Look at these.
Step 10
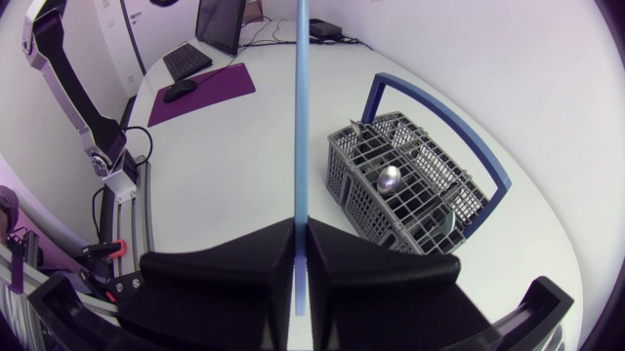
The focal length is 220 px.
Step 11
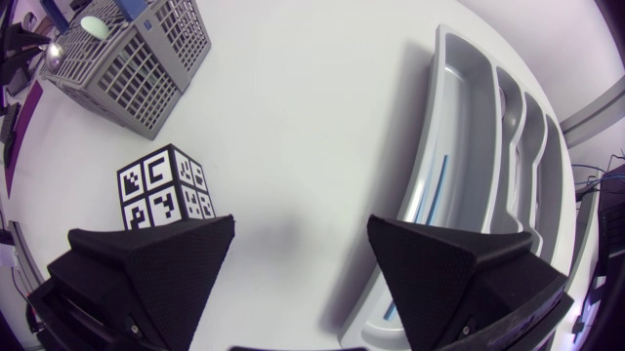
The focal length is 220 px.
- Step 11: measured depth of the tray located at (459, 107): 0.225 metres
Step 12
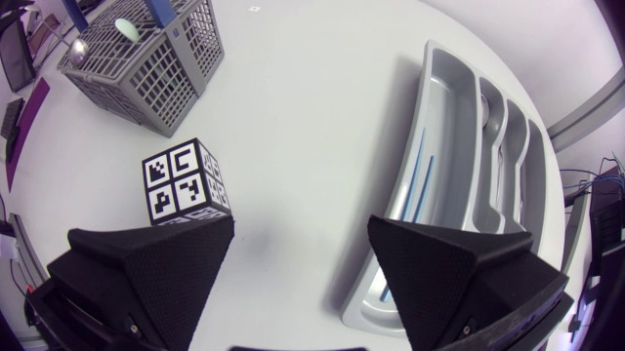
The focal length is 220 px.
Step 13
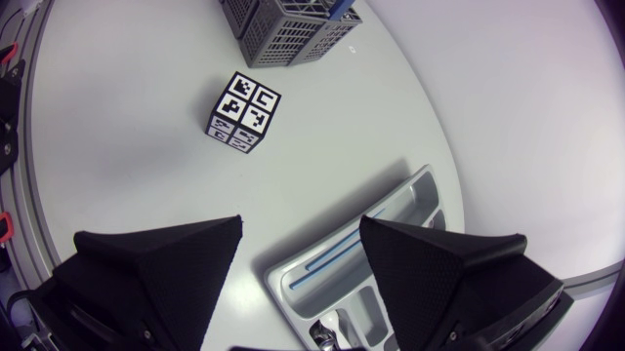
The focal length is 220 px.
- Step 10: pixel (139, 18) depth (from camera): 1.637 metres
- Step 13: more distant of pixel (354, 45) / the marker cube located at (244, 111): pixel (354, 45)
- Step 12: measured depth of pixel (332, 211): 0.218 metres
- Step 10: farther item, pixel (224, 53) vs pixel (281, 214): pixel (224, 53)
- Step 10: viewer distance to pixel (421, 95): 0.207 metres
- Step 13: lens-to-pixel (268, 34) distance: 0.231 metres
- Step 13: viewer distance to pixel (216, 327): 0.196 metres
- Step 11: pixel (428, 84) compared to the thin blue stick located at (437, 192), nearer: the thin blue stick located at (437, 192)
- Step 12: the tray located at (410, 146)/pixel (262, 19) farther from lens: pixel (262, 19)
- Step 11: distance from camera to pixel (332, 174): 0.199 metres
